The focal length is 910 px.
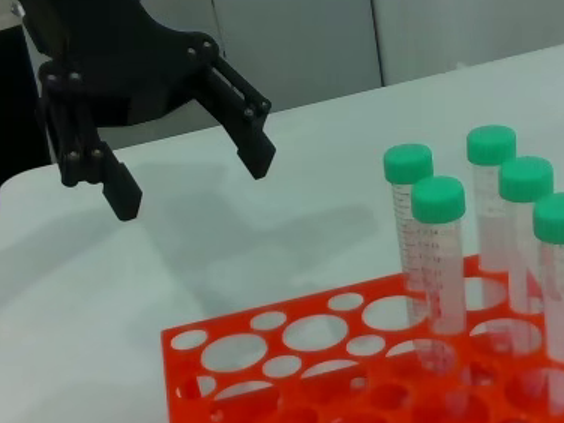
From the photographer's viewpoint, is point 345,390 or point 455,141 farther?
point 455,141

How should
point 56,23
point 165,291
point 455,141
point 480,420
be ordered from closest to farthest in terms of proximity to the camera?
point 480,420 < point 56,23 < point 165,291 < point 455,141

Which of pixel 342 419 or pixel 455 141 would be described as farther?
pixel 455 141

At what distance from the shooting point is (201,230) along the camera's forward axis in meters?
0.63

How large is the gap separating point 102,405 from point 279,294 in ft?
0.40

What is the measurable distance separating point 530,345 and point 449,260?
4.9 centimetres

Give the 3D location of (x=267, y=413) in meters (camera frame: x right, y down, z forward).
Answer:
(-0.006, 0.080, 0.359)

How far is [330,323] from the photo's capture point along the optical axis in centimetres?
40.4

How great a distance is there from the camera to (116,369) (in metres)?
0.50

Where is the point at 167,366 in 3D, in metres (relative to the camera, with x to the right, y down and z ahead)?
(-0.049, 0.066, 0.390)

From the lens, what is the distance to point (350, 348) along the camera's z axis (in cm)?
38.3

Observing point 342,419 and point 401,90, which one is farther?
point 401,90

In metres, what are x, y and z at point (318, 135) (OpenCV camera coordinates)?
(0.030, -0.062, 0.744)

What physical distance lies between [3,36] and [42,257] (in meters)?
0.76

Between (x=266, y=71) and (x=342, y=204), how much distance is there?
128.7cm

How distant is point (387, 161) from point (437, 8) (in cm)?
124.6

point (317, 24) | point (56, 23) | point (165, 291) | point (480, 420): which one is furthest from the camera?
point (317, 24)

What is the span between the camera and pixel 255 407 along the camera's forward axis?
0.36 metres

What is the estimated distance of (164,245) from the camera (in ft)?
2.02

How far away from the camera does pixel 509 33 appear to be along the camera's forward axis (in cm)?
136.1

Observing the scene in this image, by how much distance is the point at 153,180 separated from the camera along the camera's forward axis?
2.330 feet

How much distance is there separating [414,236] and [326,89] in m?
1.55

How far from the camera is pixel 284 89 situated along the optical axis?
190.8cm
